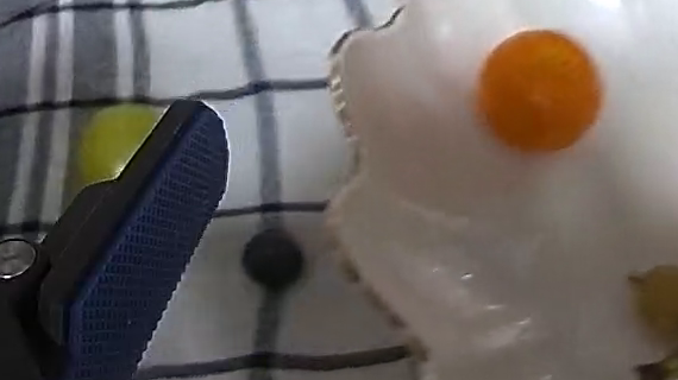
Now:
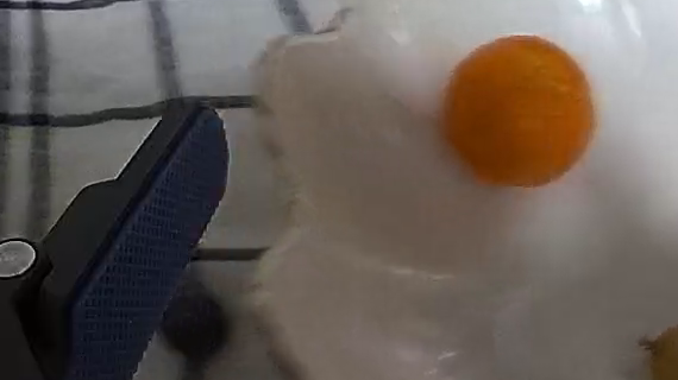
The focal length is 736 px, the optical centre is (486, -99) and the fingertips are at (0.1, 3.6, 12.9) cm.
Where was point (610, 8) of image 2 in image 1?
[624, 6]
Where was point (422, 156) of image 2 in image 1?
[461, 127]
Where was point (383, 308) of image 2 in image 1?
[426, 249]
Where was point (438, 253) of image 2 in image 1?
[471, 206]
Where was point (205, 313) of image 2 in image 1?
[284, 250]
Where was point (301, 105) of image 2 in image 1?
[364, 86]
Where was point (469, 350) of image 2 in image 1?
[490, 280]
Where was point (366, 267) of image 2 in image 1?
[414, 217]
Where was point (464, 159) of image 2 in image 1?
[494, 130]
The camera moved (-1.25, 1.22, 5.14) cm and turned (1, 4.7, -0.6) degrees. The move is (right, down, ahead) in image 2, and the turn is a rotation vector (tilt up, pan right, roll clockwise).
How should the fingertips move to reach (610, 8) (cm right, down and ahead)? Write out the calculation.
Same point in image 1: (624, 6)
Lens distortion: small
With the camera's turn undone = (624, 6) rotated by (-1, -4.7, 0.6) degrees = (561, 19)
Parallax in x = 561 - 610 = -49 px
Pixels from centre = 561 - 486 = 75 px
Depth = (focal length * move right - pixels from centre * move ahead) / parallax = (736 * (-1.25) - 75 * 5.14) / (-49) = (-920 - 385.5) / (-49) = -1305.5 / (-49) = 26.6 cm
Right of the camera: about 4.6 cm
Down from the camera: about 4.0 cm
Offset = (right, down, depth) - fingertips = (4.6, 4.0, 26.6) - (0.1, 3.6, 12.9) = (4.5, 0.4, 13.7) cm
Would the fingertips close on that exact spot? no
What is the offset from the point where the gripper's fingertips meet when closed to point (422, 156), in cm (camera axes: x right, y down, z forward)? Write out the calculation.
Same point in image 1: (461, 127)
Lens distortion: too large to triangulate
Depth by eye: about 20.3 cm
Right of the camera: about -1.8 cm
Down from the camera: about 7.3 cm
Offset = (right, down, depth) - fingertips = (-1.8, 7.3, 20.3) - (0.1, 3.6, 12.9) = (-1.9, 3.7, 7.4) cm
Would the fingertips close on that exact spot? no
